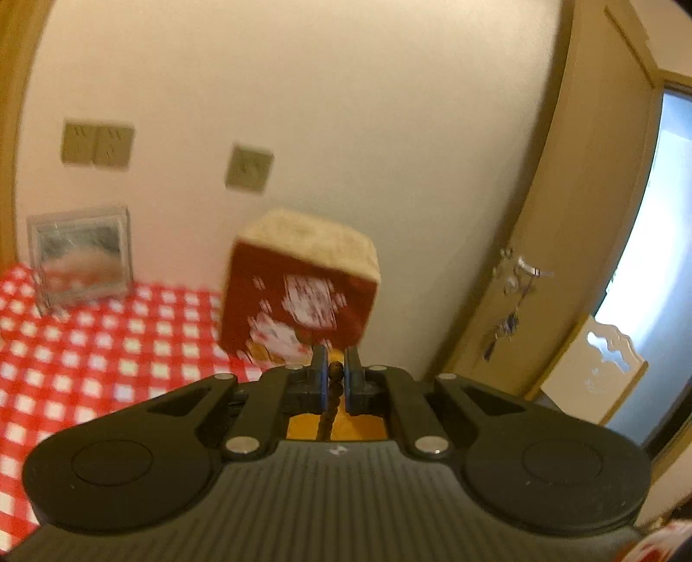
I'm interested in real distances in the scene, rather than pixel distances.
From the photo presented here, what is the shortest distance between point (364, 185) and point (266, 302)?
35.4 cm

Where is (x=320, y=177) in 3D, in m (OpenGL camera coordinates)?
(-0.034, 0.199, -0.646)

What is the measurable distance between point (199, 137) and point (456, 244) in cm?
69.1

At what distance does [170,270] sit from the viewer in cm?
62.0

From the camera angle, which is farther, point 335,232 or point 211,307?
point 211,307

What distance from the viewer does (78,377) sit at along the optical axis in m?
0.340

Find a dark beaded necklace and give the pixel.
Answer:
[334,381]

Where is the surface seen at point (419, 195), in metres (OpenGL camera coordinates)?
(0.197, 0.190, -0.741)

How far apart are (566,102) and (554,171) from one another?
19.9 cm

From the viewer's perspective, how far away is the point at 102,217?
18.24 inches

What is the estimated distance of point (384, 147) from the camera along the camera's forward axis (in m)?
0.657

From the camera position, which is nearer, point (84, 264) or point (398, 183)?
point (84, 264)

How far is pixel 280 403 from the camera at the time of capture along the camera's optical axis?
0.078 m

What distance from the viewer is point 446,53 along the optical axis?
1.924 feet

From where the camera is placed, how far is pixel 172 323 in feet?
1.754

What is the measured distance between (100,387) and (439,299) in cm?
86.6

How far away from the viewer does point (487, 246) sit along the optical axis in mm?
898
